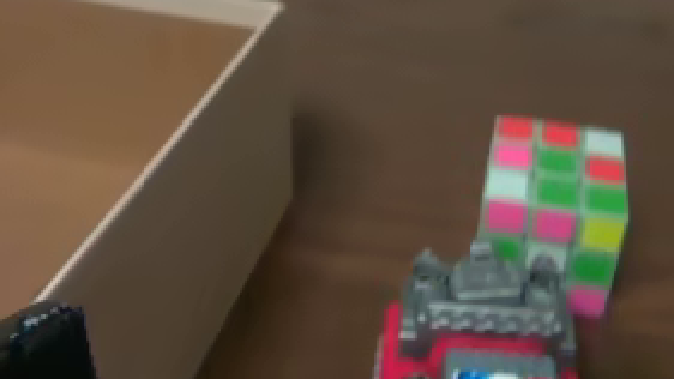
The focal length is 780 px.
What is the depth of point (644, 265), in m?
0.347
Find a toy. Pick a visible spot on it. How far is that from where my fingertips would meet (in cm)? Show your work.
Where the fingertips would meet: pixel (442, 376), depth ≈ 9.5 cm
Toy: pixel (555, 188), depth ≈ 29.9 cm
Forward = object depth − fingertip depth = 29.9 − 9.5 = 20.4 cm
Right of the fingertips ≈ 4.3 cm
Down from the fingertips ≈ 0.3 cm
Total distance = √(forward² + right² + down²) = √(20.4² + 4.3² + 0.3²) = 20.9 cm
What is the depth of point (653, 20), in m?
0.549
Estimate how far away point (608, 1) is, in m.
0.565
